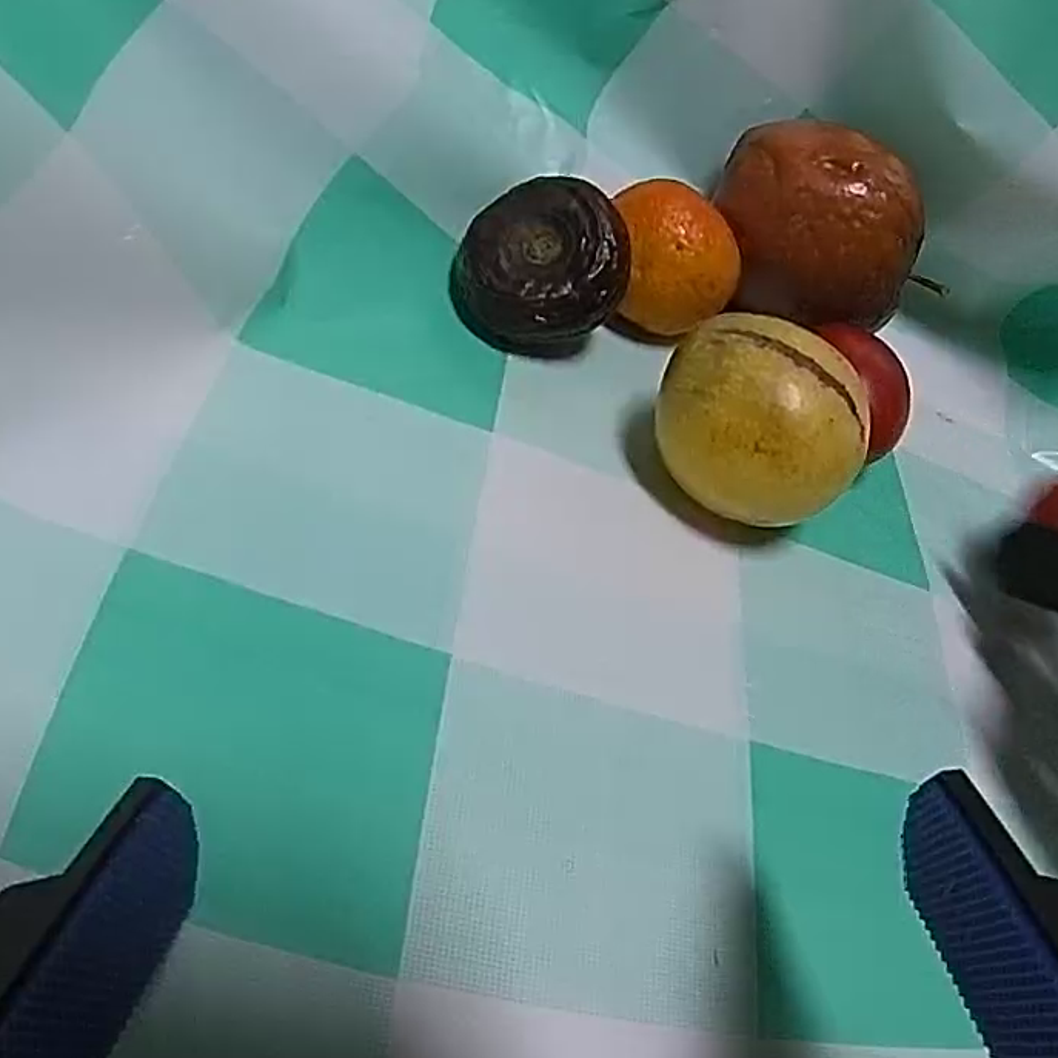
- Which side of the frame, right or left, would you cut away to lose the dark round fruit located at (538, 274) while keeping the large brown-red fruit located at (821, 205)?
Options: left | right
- left
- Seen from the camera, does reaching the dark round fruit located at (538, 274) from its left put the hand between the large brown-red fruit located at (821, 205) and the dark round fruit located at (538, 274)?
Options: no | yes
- no
